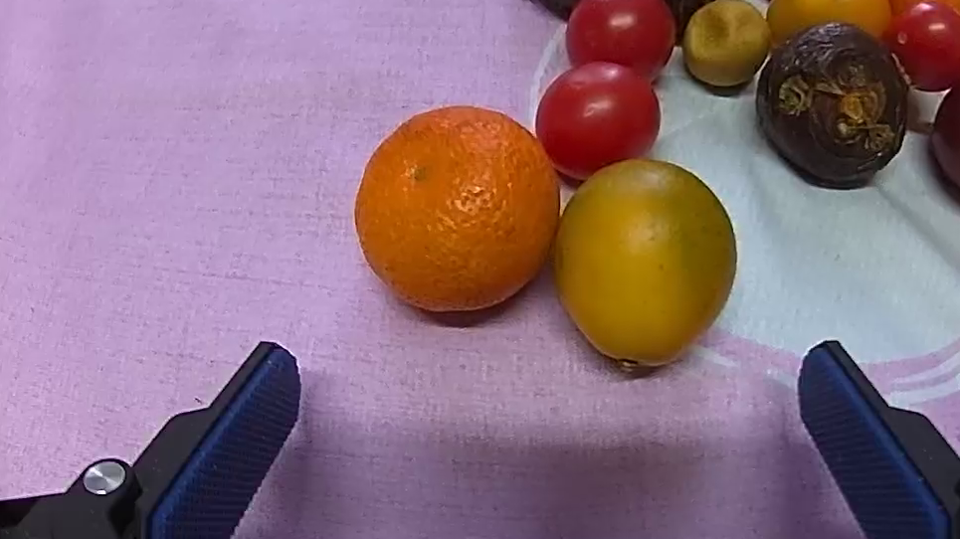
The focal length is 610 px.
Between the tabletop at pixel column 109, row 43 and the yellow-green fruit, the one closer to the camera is the yellow-green fruit.
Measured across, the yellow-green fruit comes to 38 millimeters.
